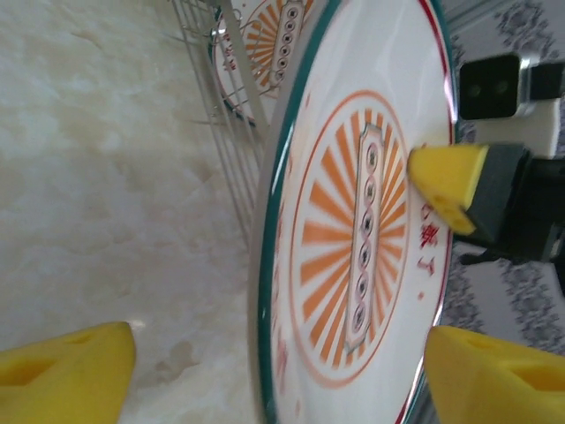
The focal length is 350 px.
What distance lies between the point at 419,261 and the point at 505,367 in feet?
0.477

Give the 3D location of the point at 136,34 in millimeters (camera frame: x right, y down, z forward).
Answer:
(-151, -194, 370)

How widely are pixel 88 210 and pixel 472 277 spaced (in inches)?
29.70

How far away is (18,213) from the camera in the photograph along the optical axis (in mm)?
244

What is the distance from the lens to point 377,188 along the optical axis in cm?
16.0

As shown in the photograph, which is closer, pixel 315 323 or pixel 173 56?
pixel 315 323

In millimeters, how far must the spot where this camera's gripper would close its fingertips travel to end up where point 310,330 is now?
34

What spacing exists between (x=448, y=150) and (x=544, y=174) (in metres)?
0.070

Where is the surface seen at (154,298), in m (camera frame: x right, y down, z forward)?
(-0.107, 0.073, 0.305)

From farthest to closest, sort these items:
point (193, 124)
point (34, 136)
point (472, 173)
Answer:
point (193, 124)
point (34, 136)
point (472, 173)

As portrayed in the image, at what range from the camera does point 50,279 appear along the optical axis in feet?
0.815

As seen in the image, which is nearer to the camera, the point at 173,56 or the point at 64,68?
the point at 64,68

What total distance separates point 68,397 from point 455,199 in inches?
7.26

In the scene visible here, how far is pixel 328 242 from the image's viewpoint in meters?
0.130

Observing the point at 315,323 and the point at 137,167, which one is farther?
the point at 137,167

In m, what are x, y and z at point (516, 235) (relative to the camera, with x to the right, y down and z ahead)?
(0.144, 0.012, 0.206)

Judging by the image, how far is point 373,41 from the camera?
0.134m

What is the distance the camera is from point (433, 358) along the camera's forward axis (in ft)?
0.297

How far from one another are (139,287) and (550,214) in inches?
11.78

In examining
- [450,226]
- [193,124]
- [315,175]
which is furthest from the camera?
[193,124]

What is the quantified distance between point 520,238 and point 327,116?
0.534 feet

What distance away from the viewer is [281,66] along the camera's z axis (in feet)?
1.383

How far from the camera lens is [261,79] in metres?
0.441

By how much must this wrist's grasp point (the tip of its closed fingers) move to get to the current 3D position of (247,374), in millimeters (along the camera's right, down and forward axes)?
(-31, 131, 265)

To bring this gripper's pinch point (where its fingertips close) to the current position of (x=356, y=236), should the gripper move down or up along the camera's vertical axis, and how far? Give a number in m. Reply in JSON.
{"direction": "up", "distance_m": 0.025}

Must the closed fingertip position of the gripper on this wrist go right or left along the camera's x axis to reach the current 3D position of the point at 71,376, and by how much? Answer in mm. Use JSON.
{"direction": "left", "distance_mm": 41}

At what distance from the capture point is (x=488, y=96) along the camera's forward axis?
233mm
